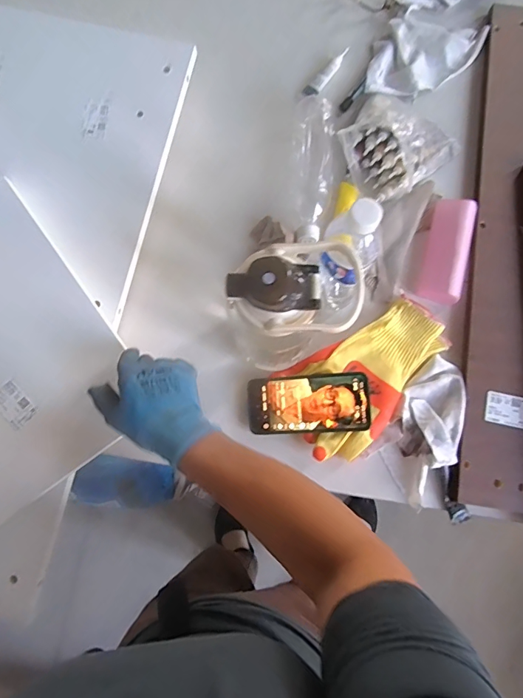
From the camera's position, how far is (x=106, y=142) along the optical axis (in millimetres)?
658

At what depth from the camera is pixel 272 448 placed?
0.593 meters

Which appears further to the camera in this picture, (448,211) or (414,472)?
(448,211)

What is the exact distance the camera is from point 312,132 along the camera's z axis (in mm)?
648

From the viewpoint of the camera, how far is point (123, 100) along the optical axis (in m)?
0.665

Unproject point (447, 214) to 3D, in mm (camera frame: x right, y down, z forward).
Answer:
(277, -201, 653)

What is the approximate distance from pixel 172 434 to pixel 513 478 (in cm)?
45.2

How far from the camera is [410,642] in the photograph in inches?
9.80

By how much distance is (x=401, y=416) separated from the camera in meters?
0.585

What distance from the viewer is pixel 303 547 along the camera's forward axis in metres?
0.380

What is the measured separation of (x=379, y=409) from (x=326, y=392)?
7.5cm

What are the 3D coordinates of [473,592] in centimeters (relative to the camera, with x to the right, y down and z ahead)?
(64.0, 73.6, 132.4)

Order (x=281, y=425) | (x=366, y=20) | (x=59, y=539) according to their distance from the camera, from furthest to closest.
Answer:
(x=59, y=539), (x=366, y=20), (x=281, y=425)

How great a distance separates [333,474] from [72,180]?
56.5 cm

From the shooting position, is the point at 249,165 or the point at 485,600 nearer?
the point at 249,165

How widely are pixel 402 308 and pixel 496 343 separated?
13.6 cm

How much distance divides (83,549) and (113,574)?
0.381 ft

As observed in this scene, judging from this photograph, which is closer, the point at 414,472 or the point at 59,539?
the point at 414,472

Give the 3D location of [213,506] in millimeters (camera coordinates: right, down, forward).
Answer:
(-142, 464, 1286)

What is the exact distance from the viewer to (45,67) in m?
0.654

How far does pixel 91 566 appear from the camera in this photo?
4.081ft

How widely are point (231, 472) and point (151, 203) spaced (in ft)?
1.390

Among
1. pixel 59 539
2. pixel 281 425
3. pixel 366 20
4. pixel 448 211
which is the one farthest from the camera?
pixel 59 539
